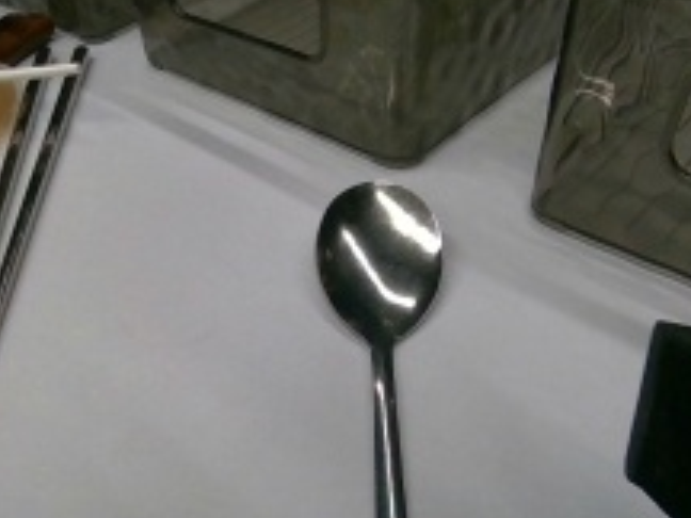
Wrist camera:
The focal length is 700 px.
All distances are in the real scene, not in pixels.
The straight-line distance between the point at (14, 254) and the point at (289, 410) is 11.3cm.
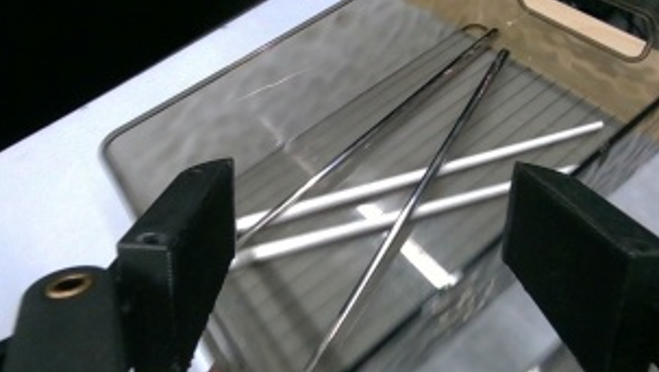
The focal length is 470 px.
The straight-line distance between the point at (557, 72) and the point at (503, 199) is 10.2cm.
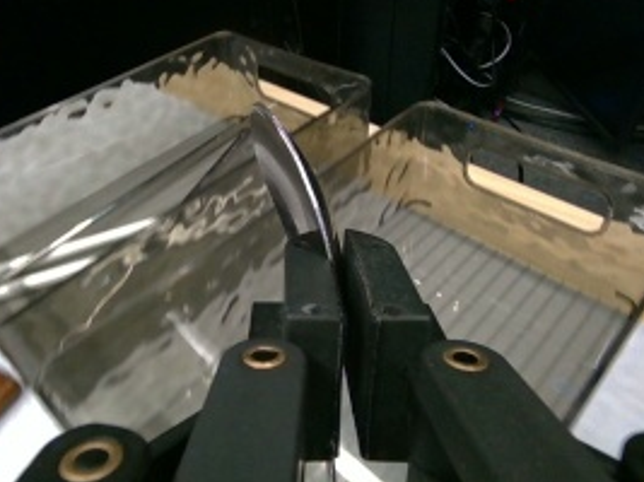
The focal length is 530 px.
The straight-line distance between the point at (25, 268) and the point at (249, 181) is 16.2cm.
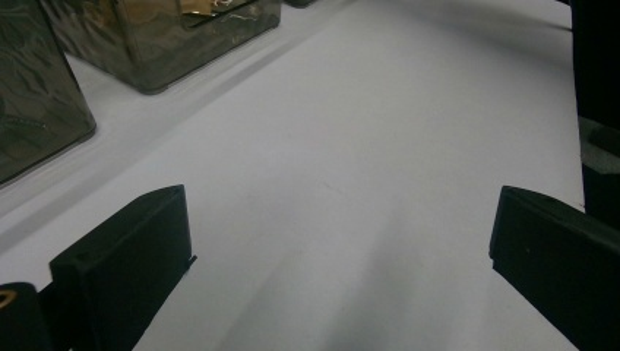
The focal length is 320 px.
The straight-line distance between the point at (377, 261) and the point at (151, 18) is 17.5cm.
